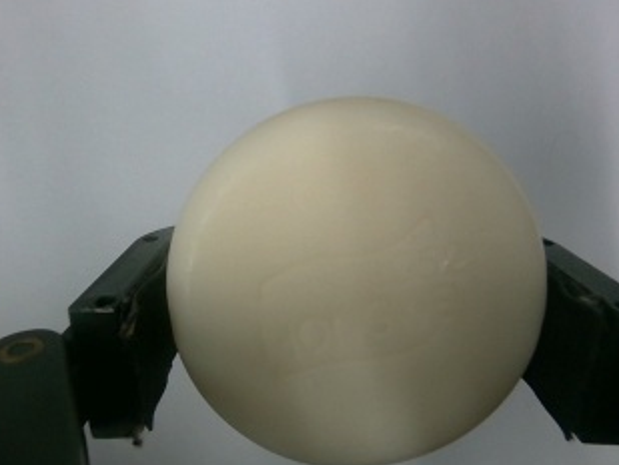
1. Which has the lower depth value, pixel (119, 75) or pixel (289, 305)?
pixel (289, 305)
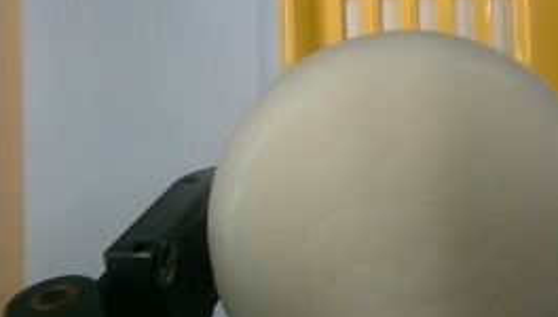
2. Which has the lower depth value, pixel (550, 201) or pixel (56, 83)?
pixel (550, 201)
